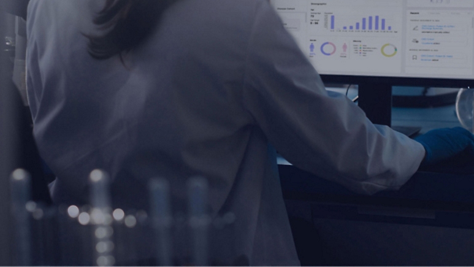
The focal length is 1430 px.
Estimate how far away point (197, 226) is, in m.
1.590
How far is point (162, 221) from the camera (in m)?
1.581
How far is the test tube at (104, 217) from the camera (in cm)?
160.2
